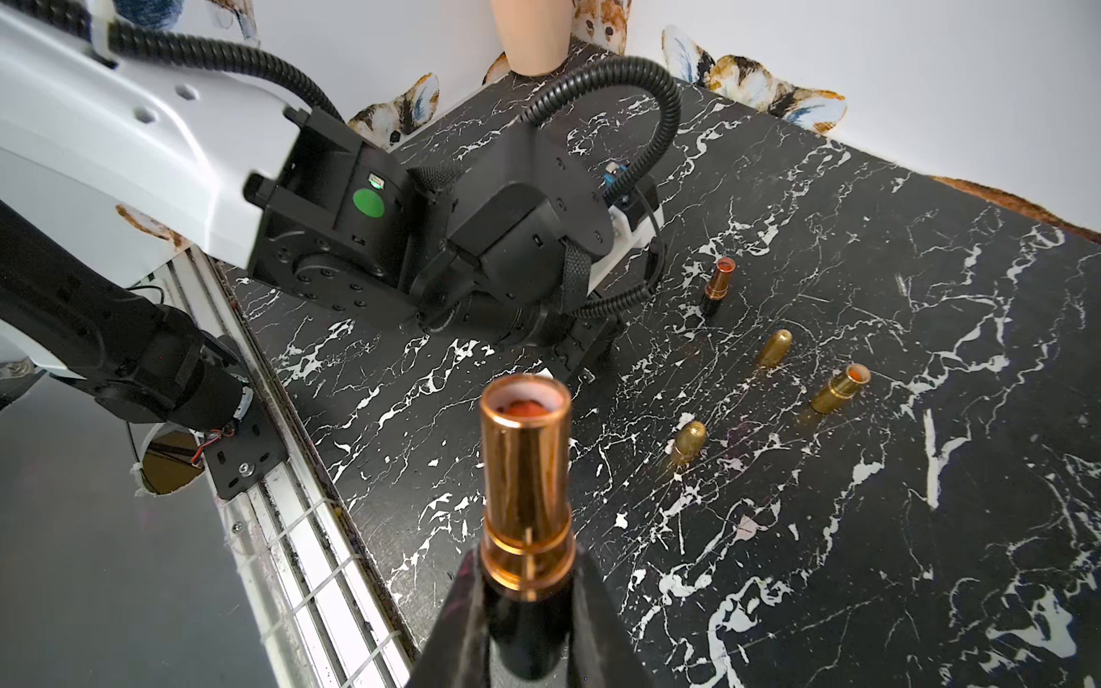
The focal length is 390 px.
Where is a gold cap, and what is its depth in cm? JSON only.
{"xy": [529, 548], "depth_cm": 7.1}
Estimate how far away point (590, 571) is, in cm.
8.2
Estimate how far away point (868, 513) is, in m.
0.31
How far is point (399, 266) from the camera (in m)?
0.20
